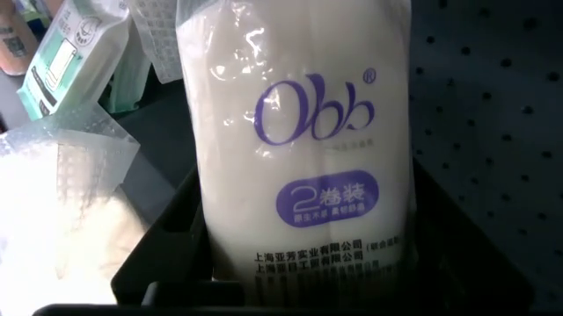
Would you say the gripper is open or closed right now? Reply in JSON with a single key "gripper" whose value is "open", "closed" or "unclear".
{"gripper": "unclear"}
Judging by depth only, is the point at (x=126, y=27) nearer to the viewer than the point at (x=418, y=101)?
no
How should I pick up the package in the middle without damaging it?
Grip its sides gently, without tearing the plastic.
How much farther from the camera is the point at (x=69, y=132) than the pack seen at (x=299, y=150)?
about 11.8 cm
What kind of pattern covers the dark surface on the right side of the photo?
It has a pattern of small dark dots spread over a dark bluish-grey background.
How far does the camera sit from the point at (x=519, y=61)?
about 20.4 cm
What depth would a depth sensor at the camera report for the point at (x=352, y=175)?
about 7.5 cm
